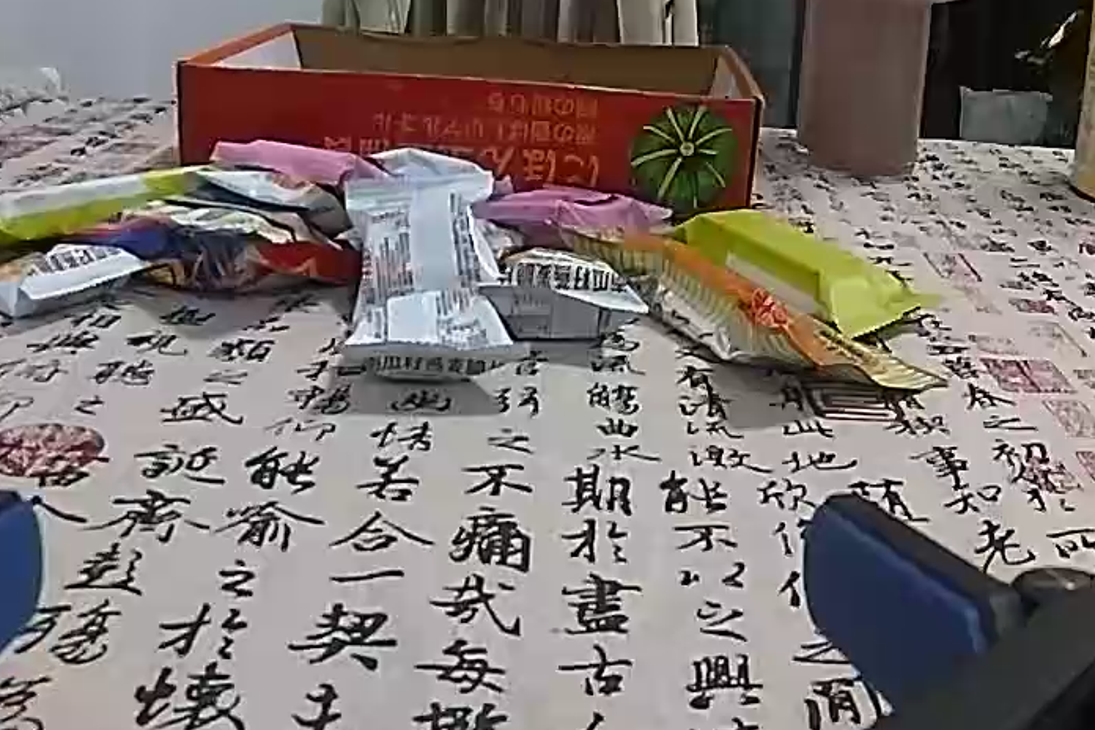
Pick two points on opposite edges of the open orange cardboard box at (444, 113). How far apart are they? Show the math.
Real size ~ 32.0 cm
Edge pixels: (176, 98), (761, 131)
Apparent size = sqrt((761 - 176)**2 + (131 - 98)**2) = 586 px
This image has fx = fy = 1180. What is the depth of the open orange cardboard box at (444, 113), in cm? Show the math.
Depth = focal length * real size / apparent size = 1180 * 32.0 / 586 = 64.4 cm
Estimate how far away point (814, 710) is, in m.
0.23
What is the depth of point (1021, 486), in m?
0.33
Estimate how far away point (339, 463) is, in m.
0.35
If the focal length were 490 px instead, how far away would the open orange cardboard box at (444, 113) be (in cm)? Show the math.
Depth = focal length * real size / apparent size = 490 * 32.0 / 586 = 26.8 cm
